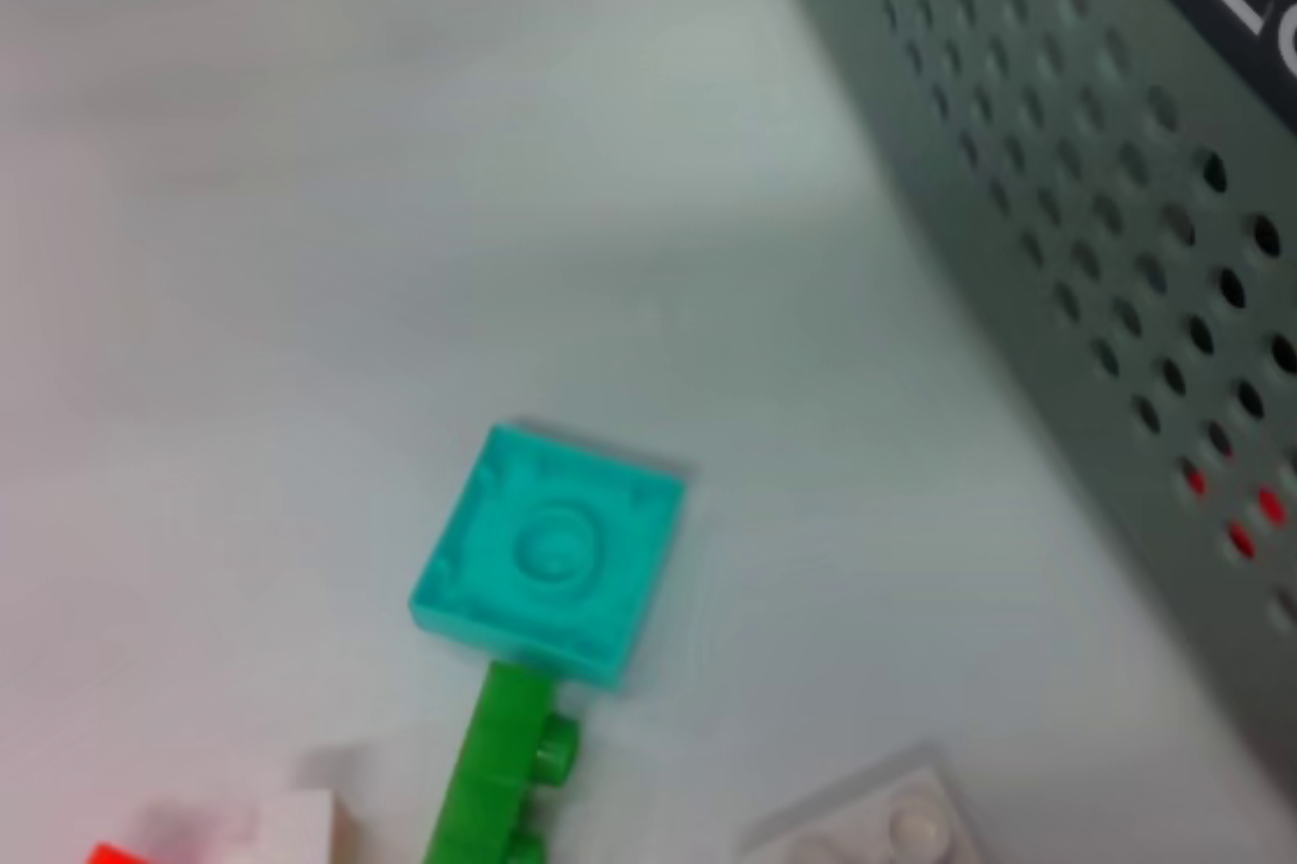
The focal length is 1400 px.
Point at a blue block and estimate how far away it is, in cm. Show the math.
Pixel: (547, 557)
Edge pixels: (509, 659), (583, 449)
Apparent size = √((583 − 509)² + (659 − 449)²) = 223 px
Physical size ≈ 3.3 cm
Depth = focal length × physical size / apparent size = 1400 × 3.3 / 223 = 20.7 cm
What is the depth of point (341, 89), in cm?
26.8
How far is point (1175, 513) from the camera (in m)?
0.199
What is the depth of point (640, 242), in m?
0.252
